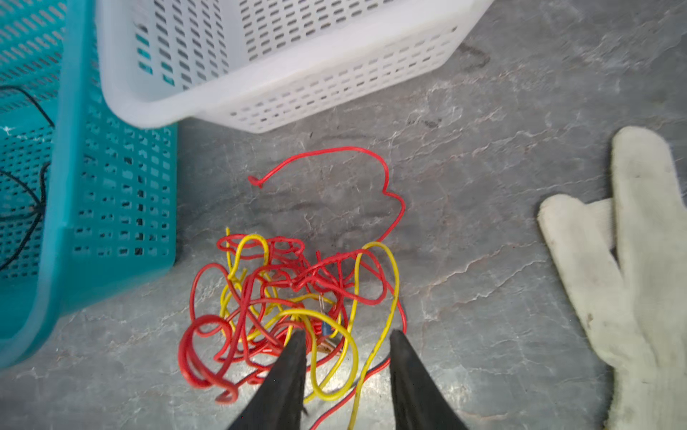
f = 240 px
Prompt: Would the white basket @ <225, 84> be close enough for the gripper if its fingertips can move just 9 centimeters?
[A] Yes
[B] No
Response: [B]

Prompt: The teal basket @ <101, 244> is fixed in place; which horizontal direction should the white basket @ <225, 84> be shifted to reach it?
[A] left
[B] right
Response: [A]

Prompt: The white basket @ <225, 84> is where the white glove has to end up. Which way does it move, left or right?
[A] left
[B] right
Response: [A]

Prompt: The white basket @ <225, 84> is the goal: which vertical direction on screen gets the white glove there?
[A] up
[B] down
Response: [A]

